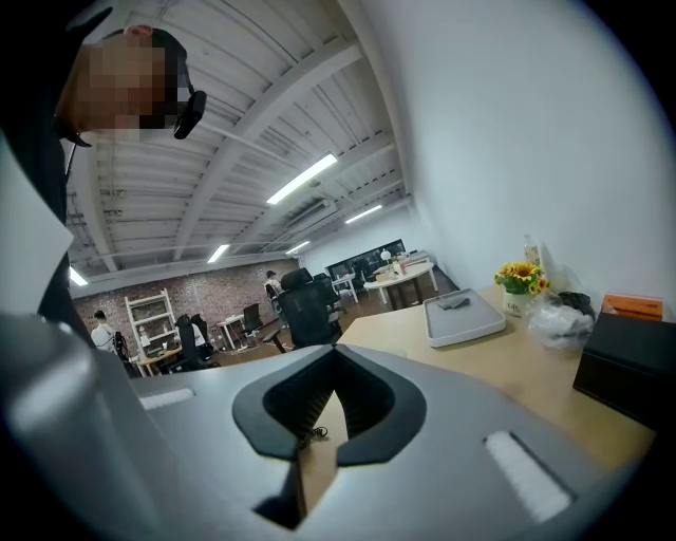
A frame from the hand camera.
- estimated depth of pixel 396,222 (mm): 4360
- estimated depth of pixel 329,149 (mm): 2293
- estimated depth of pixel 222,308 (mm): 4157
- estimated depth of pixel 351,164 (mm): 2502
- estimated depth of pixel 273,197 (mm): 2103
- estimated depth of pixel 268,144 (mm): 1749
